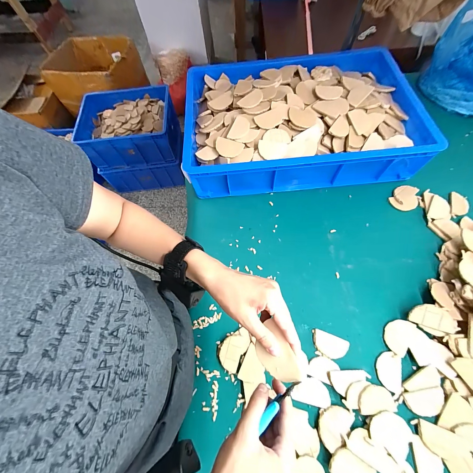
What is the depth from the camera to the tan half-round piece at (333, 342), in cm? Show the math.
Opposite edges: (312, 331), (349, 347)
True size parallel to the image plane ≈ 8.2 cm
Apparent size = √((349 - 312)² + (347 - 331)²) = 40 px
Focal length ≈ 220 px
Depth = focal length × true size / apparent size = 220 × 8.2 / 40 = 45.1 cm
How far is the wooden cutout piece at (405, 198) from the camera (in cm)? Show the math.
Opposite edges: (388, 198), (419, 198)
True size parallel to the image plane ≈ 8.3 cm
Apparent size = 419 - 388 = 31 px
Depth = focal length × true size / apparent size = 220 × 8.3 / 31 = 58.9 cm
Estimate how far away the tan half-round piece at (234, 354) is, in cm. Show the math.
Opposite edges: (247, 337), (229, 374)
True size parallel to the image plane ≈ 8.5 cm
Apparent size = √((247 - 229)² + (374 - 337)²) = 41 px
Depth = focal length × true size / apparent size = 220 × 8.5 / 41 = 45.6 cm
